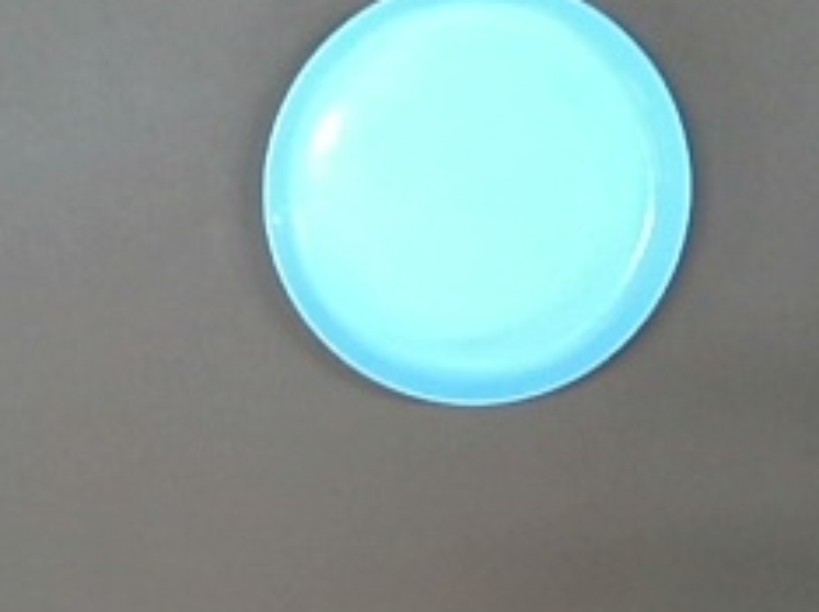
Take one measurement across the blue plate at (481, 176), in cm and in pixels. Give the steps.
Physical span: about 18.6 cm
Edge pixels: (264, 190), (691, 190)
Span in the image = 691 - 264 = 427 px
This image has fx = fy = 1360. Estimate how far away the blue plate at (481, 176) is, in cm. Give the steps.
Depth = focal length * physical span / span in the image = 1360 * 18.6 / 427 = 59.2 cm
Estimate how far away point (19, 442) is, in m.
0.641
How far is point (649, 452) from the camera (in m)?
0.622
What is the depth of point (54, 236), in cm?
62.6
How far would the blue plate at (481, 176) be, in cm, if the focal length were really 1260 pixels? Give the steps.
Depth = focal length * physical span / span in the image = 1260 * 18.6 / 427 = 54.9 cm
